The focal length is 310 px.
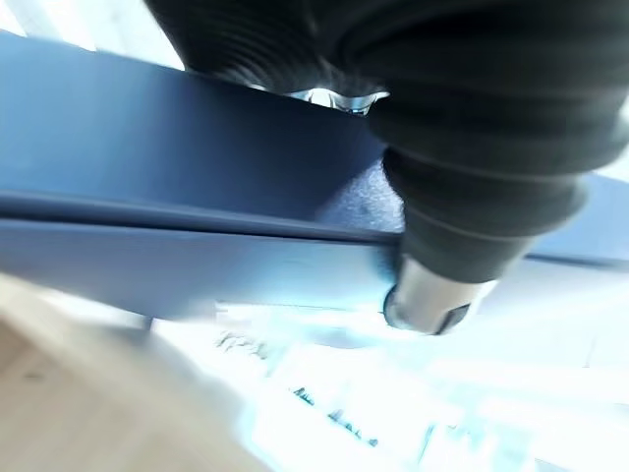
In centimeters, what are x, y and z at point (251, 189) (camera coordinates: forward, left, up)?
(7.9, 1.8, 1.6)

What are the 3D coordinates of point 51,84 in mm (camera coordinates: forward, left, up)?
(69, 61, 38)

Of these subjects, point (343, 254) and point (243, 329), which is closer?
point (343, 254)

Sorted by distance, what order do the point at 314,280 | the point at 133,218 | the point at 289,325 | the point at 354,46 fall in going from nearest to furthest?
the point at 354,46
the point at 133,218
the point at 314,280
the point at 289,325

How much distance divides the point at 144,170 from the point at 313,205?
41 millimetres

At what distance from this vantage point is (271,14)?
6.0 cm

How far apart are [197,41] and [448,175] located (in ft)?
0.21

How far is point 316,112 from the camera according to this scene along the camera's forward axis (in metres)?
0.09

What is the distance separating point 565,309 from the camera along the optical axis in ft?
0.59

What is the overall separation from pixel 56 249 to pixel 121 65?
2.15 inches

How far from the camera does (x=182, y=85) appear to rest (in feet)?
0.26

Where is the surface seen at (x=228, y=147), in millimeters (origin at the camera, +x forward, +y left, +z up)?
(79, 24, 27)

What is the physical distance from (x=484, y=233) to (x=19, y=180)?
10.4 centimetres

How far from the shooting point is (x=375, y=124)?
0.07m

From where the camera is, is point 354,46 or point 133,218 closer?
point 354,46

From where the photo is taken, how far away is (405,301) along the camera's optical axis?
104mm

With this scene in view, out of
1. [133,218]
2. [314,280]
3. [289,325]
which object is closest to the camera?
[133,218]

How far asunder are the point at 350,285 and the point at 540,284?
7.3cm

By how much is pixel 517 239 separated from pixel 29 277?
15.8 centimetres

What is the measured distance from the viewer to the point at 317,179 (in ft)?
0.28

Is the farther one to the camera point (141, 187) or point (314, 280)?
point (314, 280)

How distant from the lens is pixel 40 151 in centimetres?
7.0

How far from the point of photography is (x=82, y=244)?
8.5 cm
